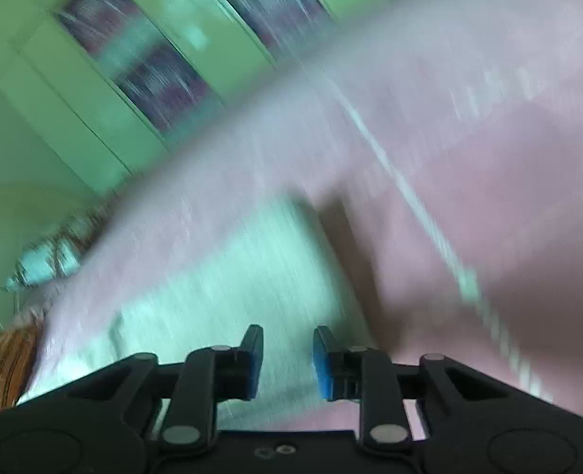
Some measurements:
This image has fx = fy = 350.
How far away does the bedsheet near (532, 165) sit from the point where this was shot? Roughly 7 in.
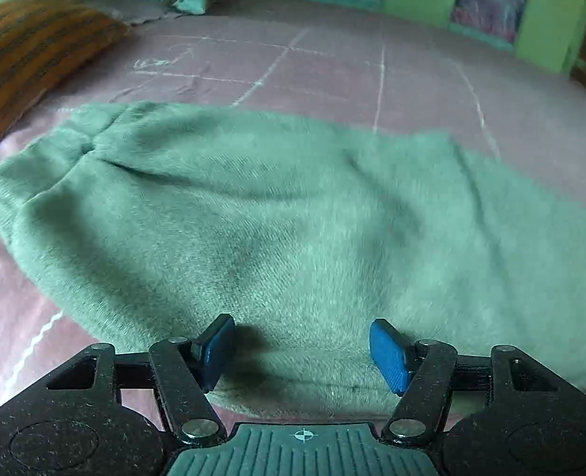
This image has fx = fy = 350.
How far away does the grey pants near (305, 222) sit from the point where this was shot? Roughly 8 in.
